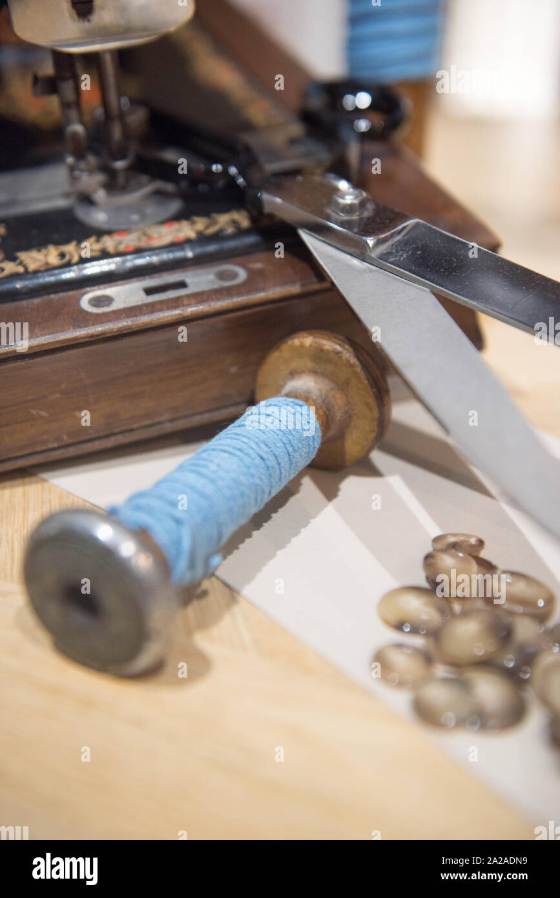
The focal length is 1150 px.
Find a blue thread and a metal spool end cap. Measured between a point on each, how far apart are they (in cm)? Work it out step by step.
Blue thread: pixel (223, 486), depth ≈ 26.9 cm
Metal spool end cap: pixel (101, 592), depth ≈ 25.1 cm
Offset across the image ≈ 3.4 cm
Depth offset = 26.9 - 25.1 = 1.8 cm
Distance = √(offset across the image² + depth offset²) = √(3.4² + 1.8²) = 3.8 cm
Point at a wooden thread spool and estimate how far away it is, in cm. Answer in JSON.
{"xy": [161, 550], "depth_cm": 25.4}
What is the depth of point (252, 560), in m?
0.299
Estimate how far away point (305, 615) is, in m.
0.284
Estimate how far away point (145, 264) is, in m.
0.317
